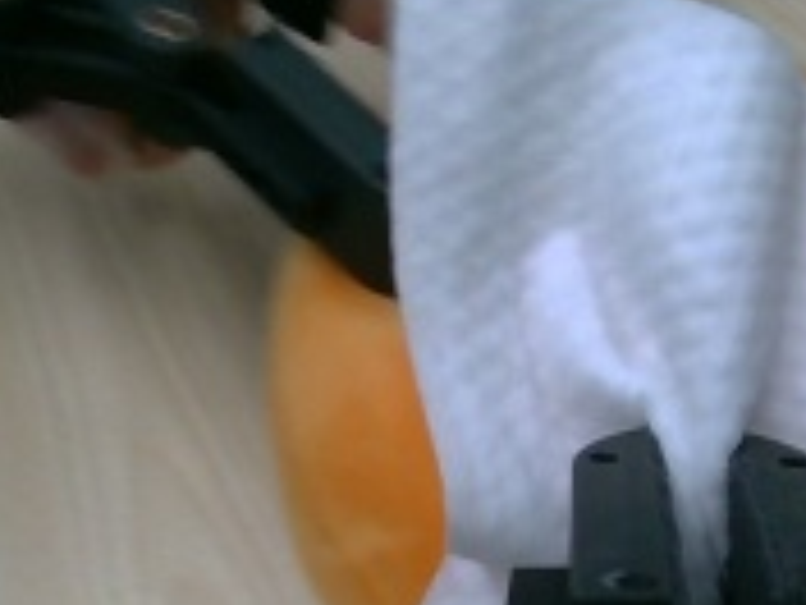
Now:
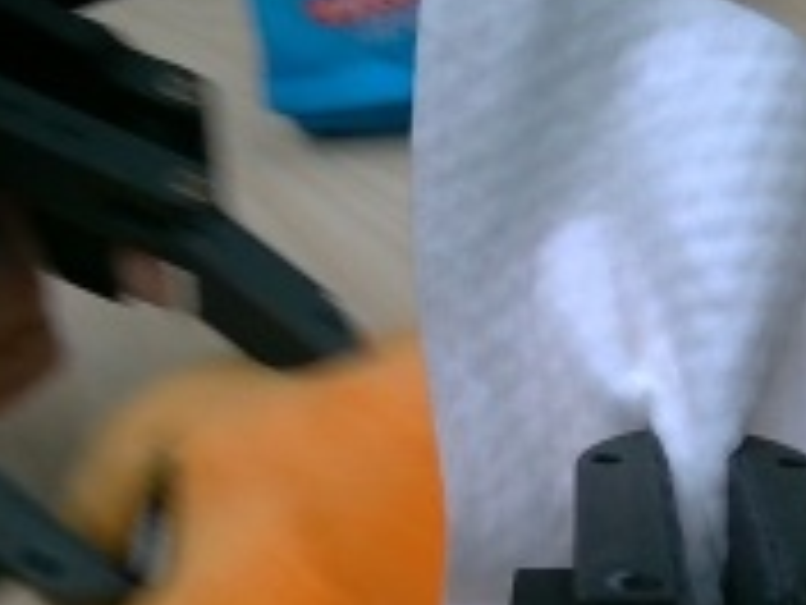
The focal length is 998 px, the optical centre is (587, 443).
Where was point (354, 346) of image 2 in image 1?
moved
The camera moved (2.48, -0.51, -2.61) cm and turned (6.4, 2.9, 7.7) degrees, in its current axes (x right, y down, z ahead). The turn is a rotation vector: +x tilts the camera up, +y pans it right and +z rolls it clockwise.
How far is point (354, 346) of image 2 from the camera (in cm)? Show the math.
Same point in image 1: it moved, so can't triangulate
Estimated depth ≈ 16.3 cm
